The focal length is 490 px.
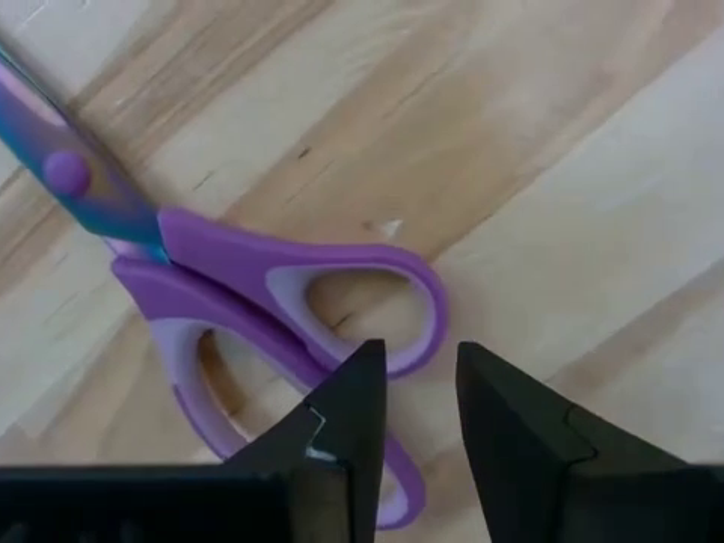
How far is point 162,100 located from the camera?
138mm

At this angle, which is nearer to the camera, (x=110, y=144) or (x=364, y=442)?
(x=364, y=442)

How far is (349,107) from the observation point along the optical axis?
0.441 feet

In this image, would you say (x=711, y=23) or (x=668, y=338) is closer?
(x=711, y=23)

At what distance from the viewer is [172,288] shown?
134mm

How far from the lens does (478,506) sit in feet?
0.551

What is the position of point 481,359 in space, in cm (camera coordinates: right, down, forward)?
(2.3, 1.7, 9.4)

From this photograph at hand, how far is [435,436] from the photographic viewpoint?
0.529 ft

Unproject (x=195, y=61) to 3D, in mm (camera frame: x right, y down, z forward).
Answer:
(-45, -57, 134)

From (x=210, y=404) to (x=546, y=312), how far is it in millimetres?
107

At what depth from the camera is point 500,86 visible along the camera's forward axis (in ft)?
0.423

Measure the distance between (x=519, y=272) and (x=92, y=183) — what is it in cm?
12.1

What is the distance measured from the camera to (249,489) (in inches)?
1.39

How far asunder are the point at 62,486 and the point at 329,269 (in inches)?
3.82

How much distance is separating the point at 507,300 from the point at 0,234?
0.160 meters

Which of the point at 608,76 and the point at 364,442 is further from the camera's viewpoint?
the point at 608,76

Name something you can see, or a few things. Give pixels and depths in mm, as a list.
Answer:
- purple-handled scissors (267,294): 133 mm

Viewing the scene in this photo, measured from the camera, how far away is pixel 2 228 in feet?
0.511
